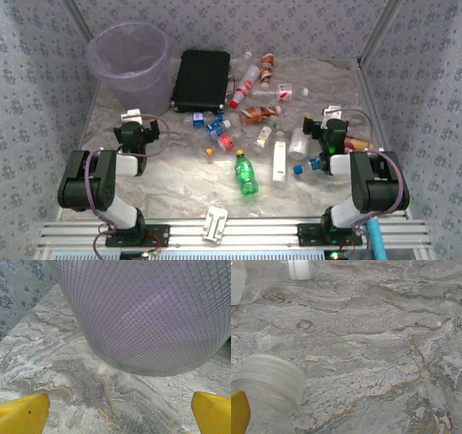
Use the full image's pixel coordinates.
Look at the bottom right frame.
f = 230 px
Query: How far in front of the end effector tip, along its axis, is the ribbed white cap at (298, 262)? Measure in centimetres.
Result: ~13.8 cm
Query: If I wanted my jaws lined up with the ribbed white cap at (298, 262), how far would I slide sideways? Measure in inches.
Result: 2.2 in to the left
